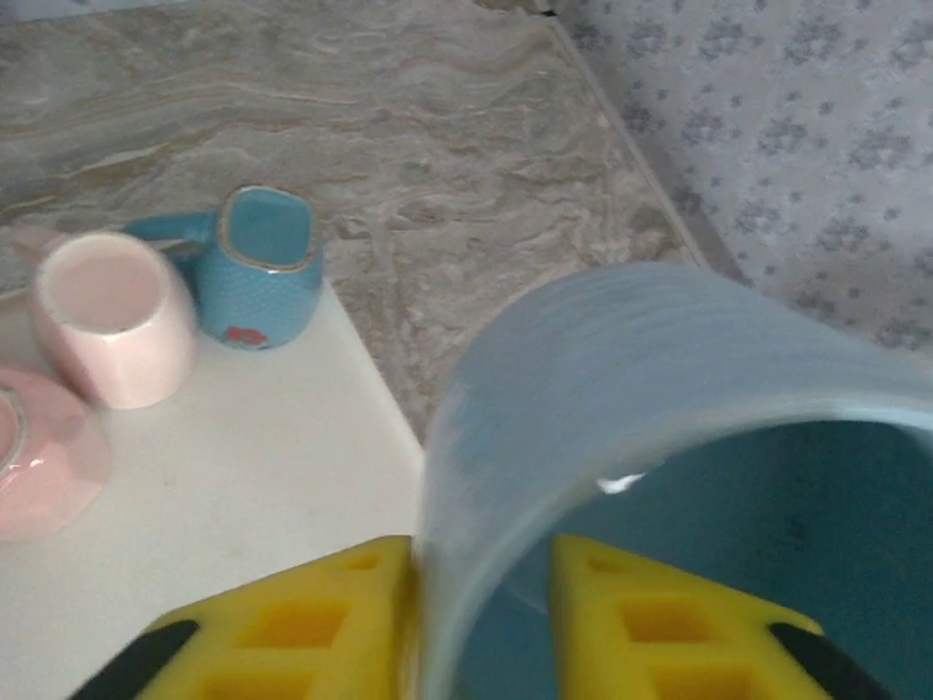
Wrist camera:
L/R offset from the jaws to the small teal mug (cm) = 11.2 left
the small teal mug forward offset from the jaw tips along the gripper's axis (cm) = 21.5
